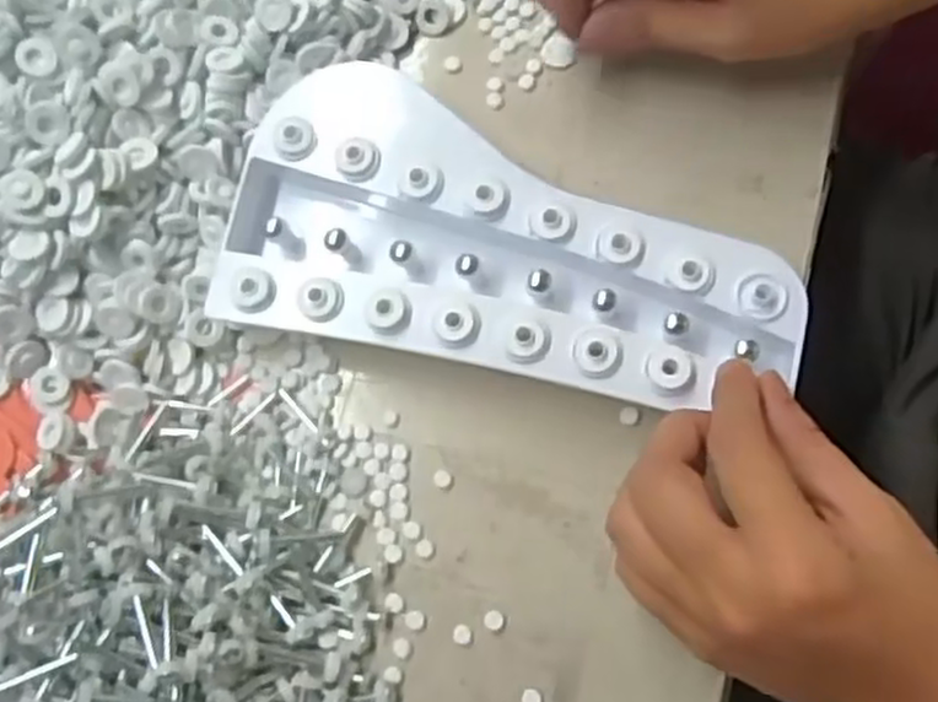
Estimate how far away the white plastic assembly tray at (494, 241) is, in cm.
35.8
